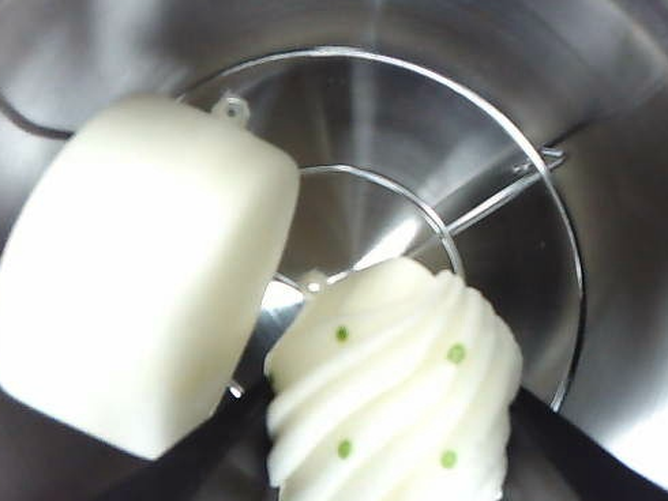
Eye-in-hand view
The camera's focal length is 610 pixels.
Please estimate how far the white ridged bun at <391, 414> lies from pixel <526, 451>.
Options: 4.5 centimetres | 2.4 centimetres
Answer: 2.4 centimetres
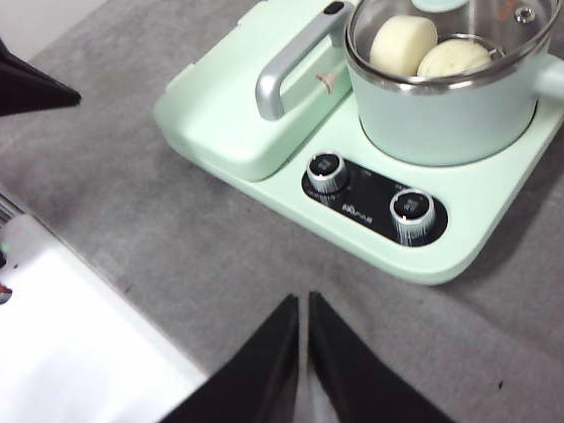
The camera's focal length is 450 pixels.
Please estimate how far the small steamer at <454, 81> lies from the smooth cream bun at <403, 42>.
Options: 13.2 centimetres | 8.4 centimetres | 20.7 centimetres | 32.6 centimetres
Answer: 8.4 centimetres
